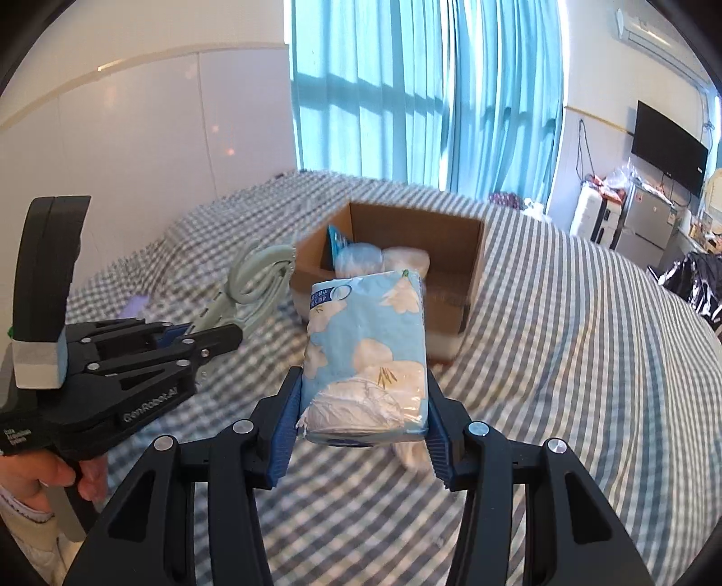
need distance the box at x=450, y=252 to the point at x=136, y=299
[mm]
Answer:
618 mm
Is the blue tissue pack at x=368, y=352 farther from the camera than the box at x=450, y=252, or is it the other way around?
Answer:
the box
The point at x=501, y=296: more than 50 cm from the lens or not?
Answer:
no
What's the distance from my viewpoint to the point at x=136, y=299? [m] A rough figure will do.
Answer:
0.45 m
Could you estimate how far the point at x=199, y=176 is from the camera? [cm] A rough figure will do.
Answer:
62 cm
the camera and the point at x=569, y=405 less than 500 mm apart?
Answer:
yes
